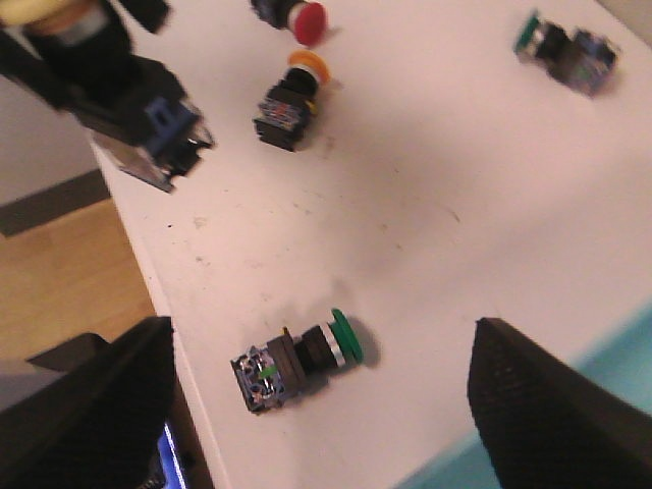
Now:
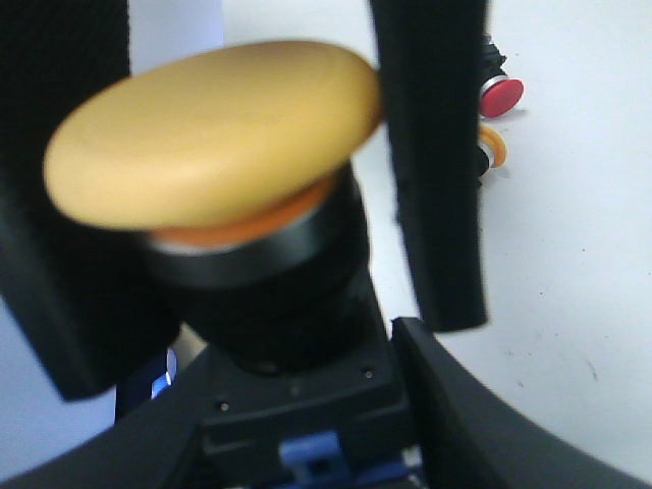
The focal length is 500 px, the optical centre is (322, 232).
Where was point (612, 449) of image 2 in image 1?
[488, 271]
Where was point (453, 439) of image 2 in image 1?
on the gripper
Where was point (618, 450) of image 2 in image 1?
[494, 270]
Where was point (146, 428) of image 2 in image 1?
on the gripper
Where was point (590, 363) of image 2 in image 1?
[451, 211]
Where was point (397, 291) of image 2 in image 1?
[276, 215]
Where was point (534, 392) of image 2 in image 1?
[412, 251]
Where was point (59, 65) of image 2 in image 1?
out of view
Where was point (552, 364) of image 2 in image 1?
[421, 224]
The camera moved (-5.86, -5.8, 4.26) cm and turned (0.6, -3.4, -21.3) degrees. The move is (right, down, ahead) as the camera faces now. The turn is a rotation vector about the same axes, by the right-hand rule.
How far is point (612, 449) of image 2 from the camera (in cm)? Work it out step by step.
Match in image 1: (488, 271)
Lens distortion: small
Without the rotation = (488, 271) rotated by (-0.6, 3.4, 21.3) degrees = (494, 341)
Parallax in x = 494 - 612 = -118 px
Pixels from centre = 494 - 322 = 172 px
Depth = (focal length * move right - pixels from centre * move ahead) / parallax = (500 * (-5.86) - 172 * 4.26) / (-118) = (-2930 - 732.72) / (-118) = -3662.72 / (-118) = 31.0 cm
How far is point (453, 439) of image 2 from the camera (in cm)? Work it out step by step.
Match in image 1: it moves with the camera, so can't triangulate
Estimated depth ~ 7.0 cm
